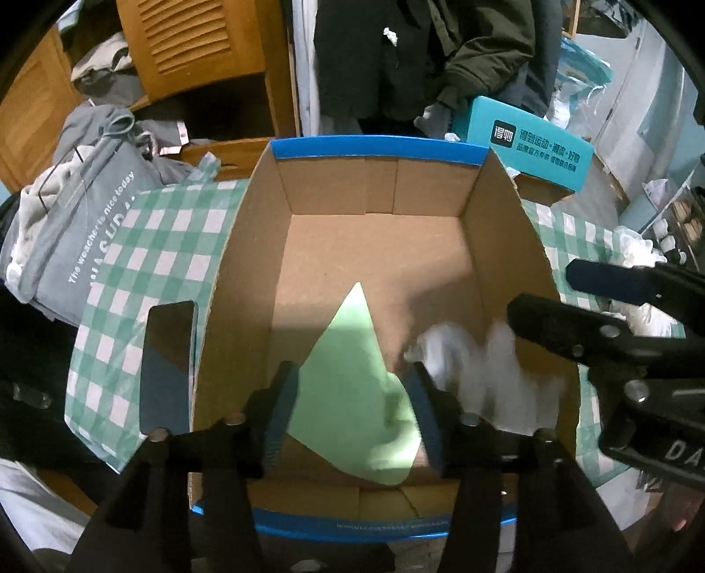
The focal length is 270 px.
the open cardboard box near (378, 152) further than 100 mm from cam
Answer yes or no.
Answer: yes
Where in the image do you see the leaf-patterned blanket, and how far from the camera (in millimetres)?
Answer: not in frame
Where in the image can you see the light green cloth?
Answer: (353, 388)
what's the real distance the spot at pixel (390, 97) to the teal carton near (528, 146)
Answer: around 299 mm
